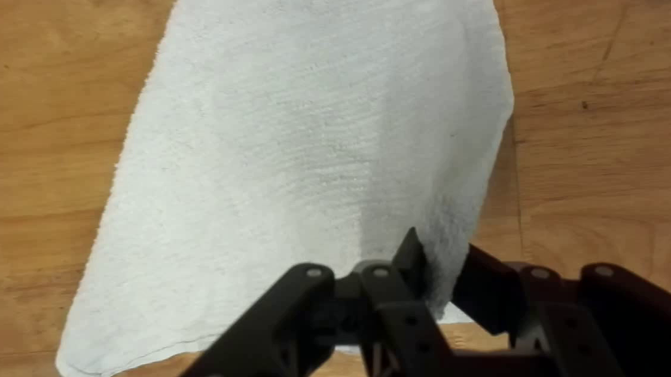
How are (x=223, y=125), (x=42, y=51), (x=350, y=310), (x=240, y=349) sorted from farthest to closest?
(x=42, y=51) → (x=223, y=125) → (x=350, y=310) → (x=240, y=349)

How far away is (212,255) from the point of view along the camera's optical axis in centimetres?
27.9

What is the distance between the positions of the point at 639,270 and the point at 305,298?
9.71 inches

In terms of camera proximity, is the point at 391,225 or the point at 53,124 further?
the point at 53,124

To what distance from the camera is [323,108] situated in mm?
239

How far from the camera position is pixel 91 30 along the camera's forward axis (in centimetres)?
29.9

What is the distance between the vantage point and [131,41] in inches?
11.63

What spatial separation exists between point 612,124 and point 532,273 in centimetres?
17.1

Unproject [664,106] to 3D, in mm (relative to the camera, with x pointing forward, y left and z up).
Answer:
(238, -182, 46)

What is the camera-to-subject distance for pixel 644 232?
0.256 m

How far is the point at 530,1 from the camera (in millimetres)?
240

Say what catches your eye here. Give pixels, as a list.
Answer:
- towel [300,156]

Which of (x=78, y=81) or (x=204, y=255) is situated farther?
(x=78, y=81)

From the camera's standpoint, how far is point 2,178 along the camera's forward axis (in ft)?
1.118

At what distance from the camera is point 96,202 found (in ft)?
1.083

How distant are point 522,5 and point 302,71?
12.7 centimetres

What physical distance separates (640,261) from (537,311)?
0.214 metres

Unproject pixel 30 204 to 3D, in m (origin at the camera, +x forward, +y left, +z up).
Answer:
(0.342, 0.231, -0.012)
